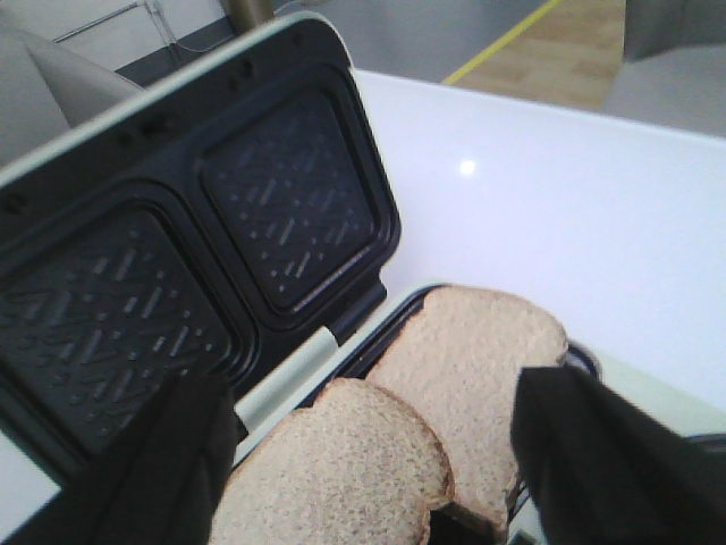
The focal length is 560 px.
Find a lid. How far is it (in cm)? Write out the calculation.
Position in the image: (210, 224)
Edge pixels: (108, 113), (252, 386)
Size in the image = sqrt((252 - 108)^2 + (386 - 113)^2) = 309 px
Physical size: about 17.0 cm
Depth = focal length * physical size / size in the image = 560 * 17.0 / 309 = 30.8 cm
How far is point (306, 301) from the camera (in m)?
0.349
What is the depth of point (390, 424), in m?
0.283
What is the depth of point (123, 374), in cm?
28.4
